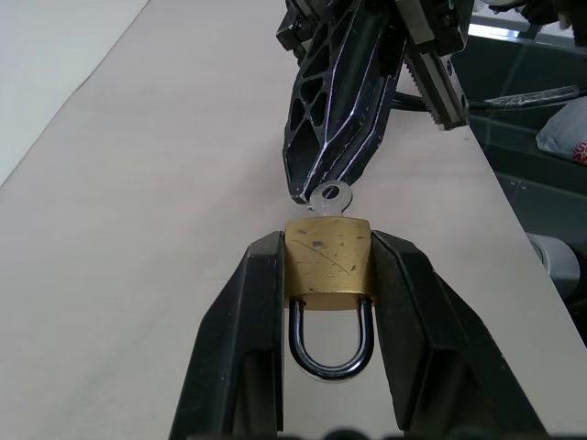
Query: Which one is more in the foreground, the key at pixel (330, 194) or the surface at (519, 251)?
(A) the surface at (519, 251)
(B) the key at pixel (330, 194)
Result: (B)
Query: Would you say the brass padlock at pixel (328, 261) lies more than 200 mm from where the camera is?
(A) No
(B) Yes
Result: (A)
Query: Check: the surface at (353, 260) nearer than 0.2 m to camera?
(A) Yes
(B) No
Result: (A)
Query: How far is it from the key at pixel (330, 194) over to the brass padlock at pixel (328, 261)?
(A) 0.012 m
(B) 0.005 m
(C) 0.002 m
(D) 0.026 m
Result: (D)
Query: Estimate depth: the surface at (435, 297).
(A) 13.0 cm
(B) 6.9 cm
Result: (B)
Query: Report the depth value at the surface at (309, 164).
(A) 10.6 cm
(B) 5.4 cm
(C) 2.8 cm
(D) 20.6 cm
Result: (A)
